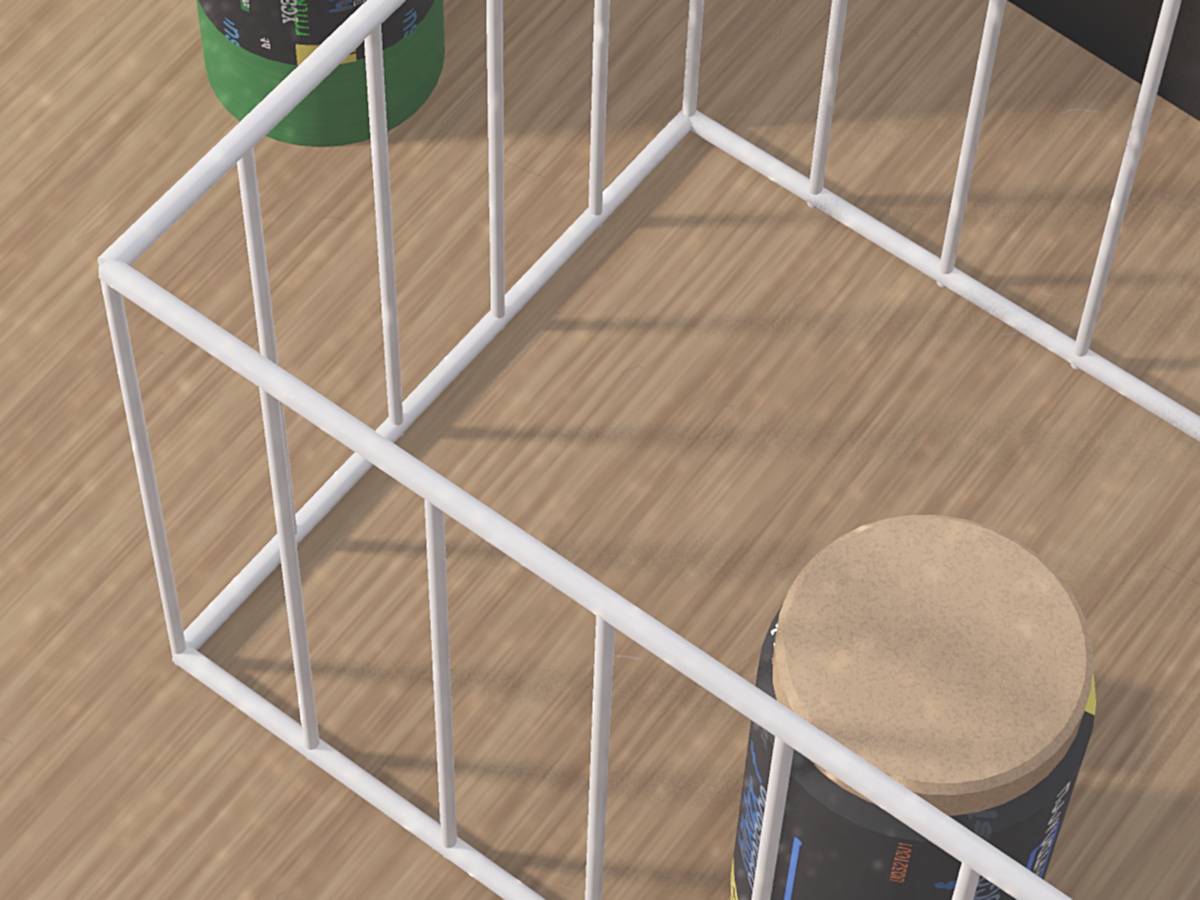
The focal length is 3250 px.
Q1. What distance is the jar at (923, 702) from the camera at? Measure in centimetres. Leave out the unit.
A1. 75.0

Q2. What's the depth of the point at (734, 783) in this frame? Measure in centimetres. Leave out the unit.
A2. 89.6

Q3. what is distance of the point at (422, 453) to the camera
Measure in centimetres. Leave out the unit.
A3. 95.1

Q4. For the log: distance between the point at (734, 783) and the jar at (923, 702)? Measure in centimetres. Leave out the unit.
A4. 15.4

Q5. Tell me the distance from the camera to the point at (144, 492). Measure in centimetres. Leave out the unit.
A5. 83.3

Q6. distance camera the point at (1137, 821)
Measure in centimetres. Leave out the unit.
A6. 89.2

Q7. distance from camera to the point at (98, 62)? Measure in centimetres. Leave out the unit.
A7. 102.5

